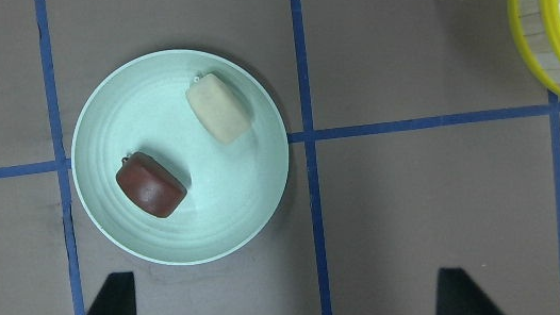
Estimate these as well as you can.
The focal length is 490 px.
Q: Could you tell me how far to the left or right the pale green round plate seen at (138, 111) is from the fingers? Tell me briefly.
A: Around 115 mm left.
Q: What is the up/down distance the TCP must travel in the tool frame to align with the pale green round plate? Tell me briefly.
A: Should be 18 mm up.
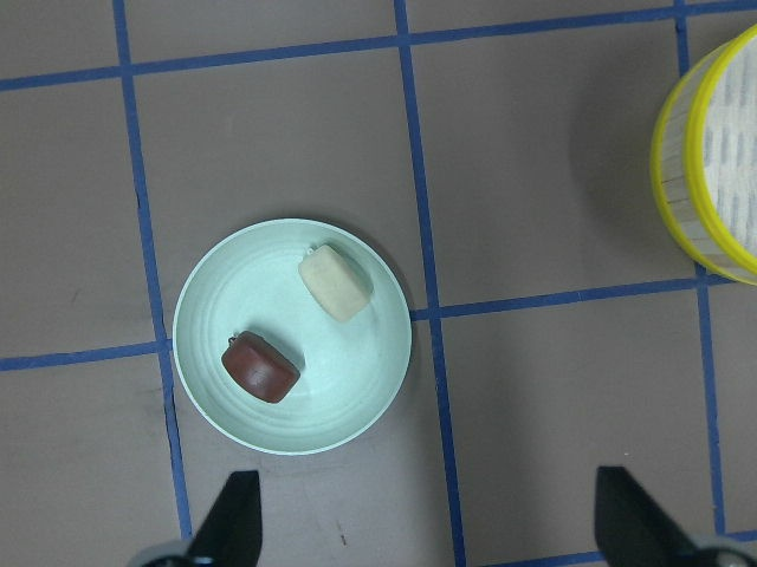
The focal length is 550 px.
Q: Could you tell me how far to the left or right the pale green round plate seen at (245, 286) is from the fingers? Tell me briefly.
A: Around 133 mm left.
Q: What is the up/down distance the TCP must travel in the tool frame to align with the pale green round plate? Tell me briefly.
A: Should be 22 mm up.
